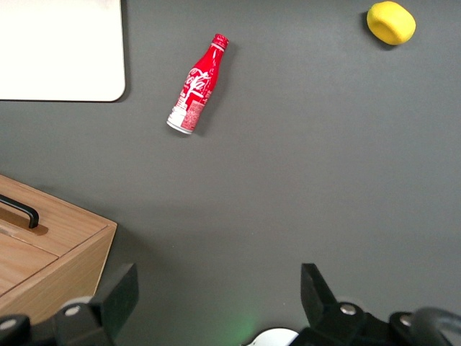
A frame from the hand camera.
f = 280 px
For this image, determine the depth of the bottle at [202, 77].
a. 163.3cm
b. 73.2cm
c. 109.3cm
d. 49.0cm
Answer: d.
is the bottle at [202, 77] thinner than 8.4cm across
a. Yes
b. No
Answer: a.
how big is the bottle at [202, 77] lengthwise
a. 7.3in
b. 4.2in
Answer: a.
